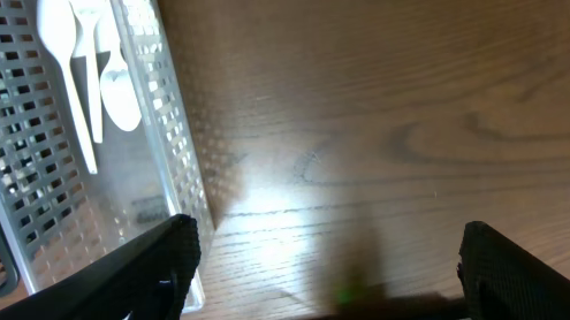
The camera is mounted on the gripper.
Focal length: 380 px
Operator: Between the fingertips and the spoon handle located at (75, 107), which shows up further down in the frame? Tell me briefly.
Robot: In the frame, the fingertips appear further down.
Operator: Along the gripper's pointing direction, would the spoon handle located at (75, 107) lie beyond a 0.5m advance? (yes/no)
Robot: no
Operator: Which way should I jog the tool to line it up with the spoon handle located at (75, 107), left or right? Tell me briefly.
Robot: My answer: left.
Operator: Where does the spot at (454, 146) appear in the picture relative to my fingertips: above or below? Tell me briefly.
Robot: The spot at (454, 146) appears above the fingertips in the picture.
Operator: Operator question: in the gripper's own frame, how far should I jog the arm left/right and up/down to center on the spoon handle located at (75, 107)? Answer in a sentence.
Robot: Shift 0.224m left and 0.062m down.
